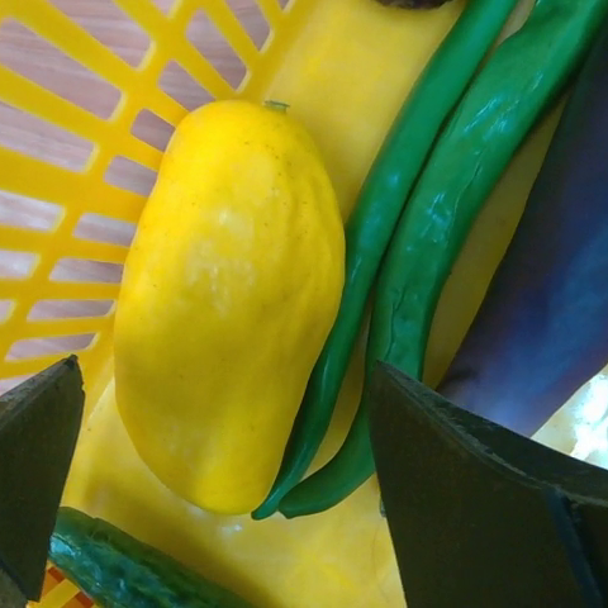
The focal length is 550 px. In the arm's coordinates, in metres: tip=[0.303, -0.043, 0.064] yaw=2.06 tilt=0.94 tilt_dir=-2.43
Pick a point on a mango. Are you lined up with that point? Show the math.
Mango: pixel (227, 304)
Spot straight below the gripper: (223, 373)
Error right in the picture ≈ 0.004 m
Error up in the picture ≈ 0.018 m
Picture right, in the arm's axes = (cos(yaw), sin(yaw)) = (cos(2.06), sin(2.06)) = (-0.470, 0.883)
Picture up, in the arm's axes = (-sin(yaw), cos(yaw)) = (-0.883, -0.470)
Move = error right × picture right + error up × picture up = 0.004 × (-0.470, 0.883) + 0.018 × (-0.883, -0.470) = (-0.018, -0.005) m
Target = tip + move = (0.303, -0.043) + (-0.018, -0.005) = (0.285, -0.048) m
Length of the move = √((-0.018)² + (-0.005)²) = 0.019 m
Lined up (within 0.02 m)? 0.019 < 0.02, so yes
